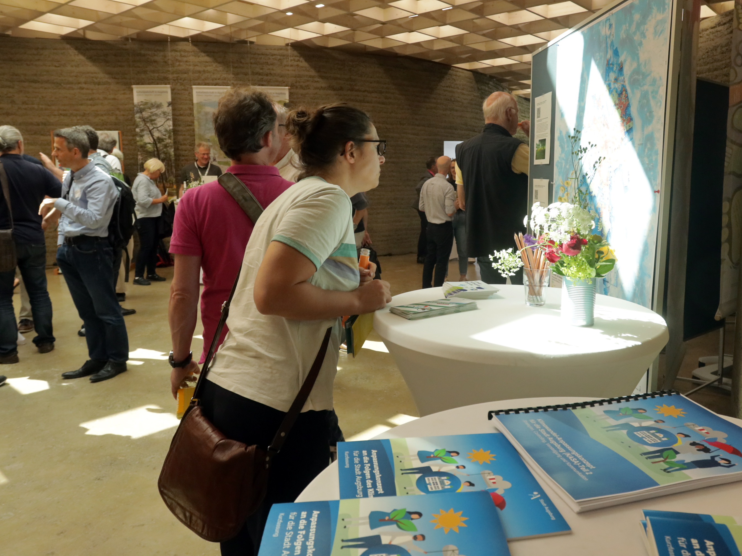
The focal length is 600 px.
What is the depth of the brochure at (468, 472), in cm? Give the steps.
Edges: (339, 494), (540, 485)
Real span ≈ 25.7 cm
Span in pixels = sqrt((540 - 339)^2 + (494 - 485)^2) = 201 px
Depth = focal length * real span / span in pixels = 600 * 25.7 / 201 = 76.7 cm
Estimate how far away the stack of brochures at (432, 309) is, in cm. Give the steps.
Edges: (394, 314), (473, 301)
Real span ≈ 26.2 cm
Span in pixels = sqrt((473 - 394)^2 + (314 - 301)^2) = 80 px
Depth = focal length * real span / span in pixels = 600 * 26.2 / 80 = 196.5 cm
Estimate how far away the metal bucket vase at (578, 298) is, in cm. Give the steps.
Edges: (578, 279), (578, 326)
Real span ≈ 14.1 cm
Span in pixels = 326 - 279 = 47 px
Depth = focal length * real span / span in pixels = 600 * 14.1 / 47 = 180.0 cm
